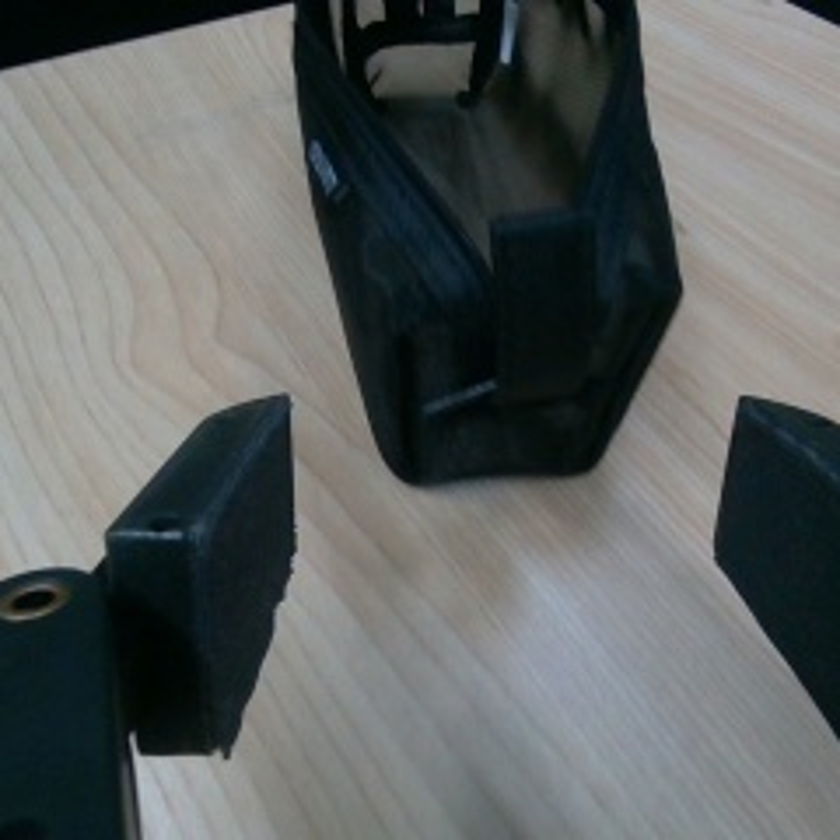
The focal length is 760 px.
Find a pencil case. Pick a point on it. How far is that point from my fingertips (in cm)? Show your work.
Where the fingertips would meet: at (493, 463), depth ≈ 11.2 cm
Pencil case: at (523, 117), depth ≈ 29.5 cm
Forward = object depth - fingertip depth = 29.5 - 11.2 = 18.3 cm
Right of the fingertips ≈ 2.6 cm
Down from the fingertips ≈ -12.4 cm
Total distance = √(forward² + right² + down²) = √(18.3² + 2.6² + (-12.4)²) = 22.3 cm
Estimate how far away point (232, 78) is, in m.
0.329
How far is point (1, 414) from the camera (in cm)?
20.6
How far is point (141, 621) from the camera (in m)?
0.069
